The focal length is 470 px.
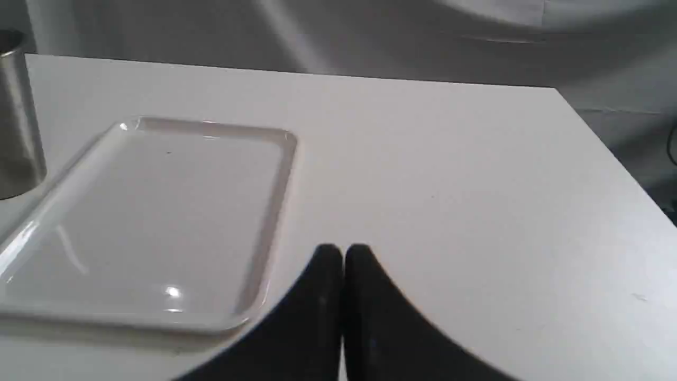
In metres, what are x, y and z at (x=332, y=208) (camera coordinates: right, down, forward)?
(-0.006, 0.026, 0.424)

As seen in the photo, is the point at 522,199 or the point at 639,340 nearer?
the point at 639,340

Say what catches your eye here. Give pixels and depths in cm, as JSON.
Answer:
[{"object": "tray", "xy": [153, 221], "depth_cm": 38.3}]

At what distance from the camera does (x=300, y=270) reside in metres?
0.356

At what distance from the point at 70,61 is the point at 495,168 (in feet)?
1.802

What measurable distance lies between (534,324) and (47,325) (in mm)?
324

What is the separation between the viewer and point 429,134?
56.1 centimetres

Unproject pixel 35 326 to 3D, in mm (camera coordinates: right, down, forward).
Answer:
(-188, 91, 294)

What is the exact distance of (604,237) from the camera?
431mm

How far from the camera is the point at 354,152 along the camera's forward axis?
51.0 centimetres

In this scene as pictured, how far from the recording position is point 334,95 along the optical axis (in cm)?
62.5

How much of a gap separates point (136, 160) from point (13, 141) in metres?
0.098

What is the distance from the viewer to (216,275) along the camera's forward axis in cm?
34.4

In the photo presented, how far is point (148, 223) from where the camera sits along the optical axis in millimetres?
381

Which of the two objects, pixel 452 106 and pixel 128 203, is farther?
pixel 452 106

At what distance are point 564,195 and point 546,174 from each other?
0.039m

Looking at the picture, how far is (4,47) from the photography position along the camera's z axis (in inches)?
14.69

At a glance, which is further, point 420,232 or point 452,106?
point 452,106
